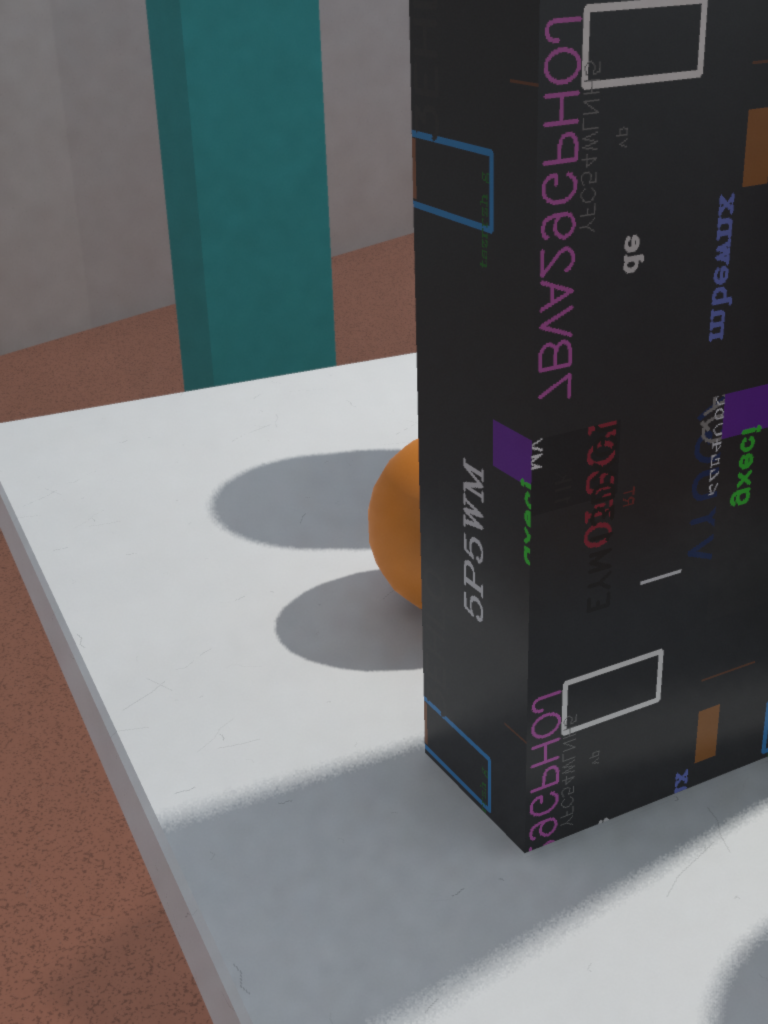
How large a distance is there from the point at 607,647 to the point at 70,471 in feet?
1.072

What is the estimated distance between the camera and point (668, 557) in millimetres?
325

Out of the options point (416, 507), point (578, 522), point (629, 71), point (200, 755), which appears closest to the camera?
point (629, 71)

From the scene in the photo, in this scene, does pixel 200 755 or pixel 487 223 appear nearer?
pixel 487 223

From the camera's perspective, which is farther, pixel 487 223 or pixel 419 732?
pixel 419 732

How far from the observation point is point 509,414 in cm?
29.6

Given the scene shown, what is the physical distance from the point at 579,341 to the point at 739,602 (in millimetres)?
97

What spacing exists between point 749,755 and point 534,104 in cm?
19.8

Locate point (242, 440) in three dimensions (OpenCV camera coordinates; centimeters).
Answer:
(-6.6, -3.3, 61.1)

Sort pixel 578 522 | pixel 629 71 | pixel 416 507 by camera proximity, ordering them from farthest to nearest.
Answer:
pixel 416 507 > pixel 578 522 > pixel 629 71

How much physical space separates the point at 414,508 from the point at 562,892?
139mm

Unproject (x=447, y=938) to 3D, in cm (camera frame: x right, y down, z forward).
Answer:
(1.5, 10.2, 31.3)

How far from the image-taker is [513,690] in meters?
0.324

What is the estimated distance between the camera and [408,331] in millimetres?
3923

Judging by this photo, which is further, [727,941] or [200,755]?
[200,755]

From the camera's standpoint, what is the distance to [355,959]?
1.009ft

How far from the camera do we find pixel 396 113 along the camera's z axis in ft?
15.920

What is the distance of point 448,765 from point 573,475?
0.107m

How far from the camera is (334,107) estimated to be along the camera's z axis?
15.099 feet

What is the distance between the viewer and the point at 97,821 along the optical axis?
184.7 centimetres

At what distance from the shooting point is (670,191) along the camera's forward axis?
284mm

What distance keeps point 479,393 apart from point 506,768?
0.324 feet

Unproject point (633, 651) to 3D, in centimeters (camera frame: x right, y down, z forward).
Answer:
(6.3, 3.5, 33.1)
